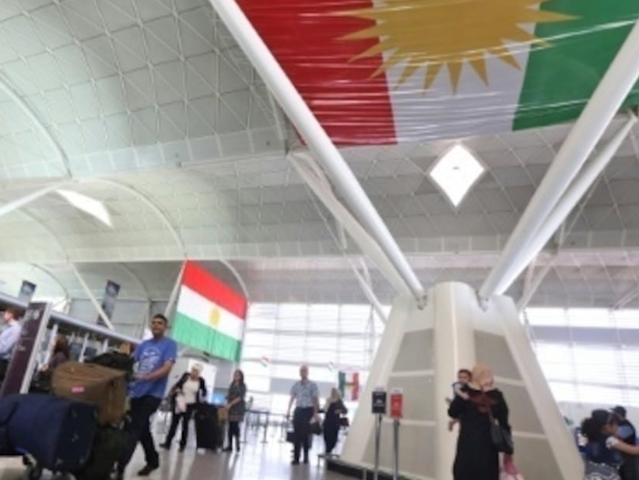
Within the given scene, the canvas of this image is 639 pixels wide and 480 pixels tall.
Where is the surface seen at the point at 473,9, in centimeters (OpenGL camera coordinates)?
(178, 270, -549)

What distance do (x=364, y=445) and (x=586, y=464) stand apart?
13.3ft

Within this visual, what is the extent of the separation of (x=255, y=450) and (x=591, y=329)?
24061 millimetres

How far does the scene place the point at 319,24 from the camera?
559 cm

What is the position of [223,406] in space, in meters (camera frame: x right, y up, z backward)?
(-2.37, -4.07, -10.91)

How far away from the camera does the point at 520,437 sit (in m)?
8.25

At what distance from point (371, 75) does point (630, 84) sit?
2934mm

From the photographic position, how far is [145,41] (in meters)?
13.1

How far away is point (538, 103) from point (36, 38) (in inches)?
554

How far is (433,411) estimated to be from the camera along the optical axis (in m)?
8.05

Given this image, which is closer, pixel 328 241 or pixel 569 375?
pixel 328 241

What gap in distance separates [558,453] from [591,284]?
22.9 m

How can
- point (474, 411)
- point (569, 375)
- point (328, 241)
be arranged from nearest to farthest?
point (474, 411) < point (328, 241) < point (569, 375)

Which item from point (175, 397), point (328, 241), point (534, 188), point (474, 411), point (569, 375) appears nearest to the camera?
point (474, 411)

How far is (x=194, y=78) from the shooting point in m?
14.0

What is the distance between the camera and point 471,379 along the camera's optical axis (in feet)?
14.6

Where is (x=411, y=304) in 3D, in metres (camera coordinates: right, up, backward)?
(1.94, -1.39, -10.09)

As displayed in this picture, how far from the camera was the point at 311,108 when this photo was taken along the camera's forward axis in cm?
700

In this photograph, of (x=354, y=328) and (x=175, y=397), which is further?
(x=354, y=328)

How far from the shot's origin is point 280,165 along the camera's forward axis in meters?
18.4

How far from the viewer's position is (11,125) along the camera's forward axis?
54.7ft

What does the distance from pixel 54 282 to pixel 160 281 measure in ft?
30.8
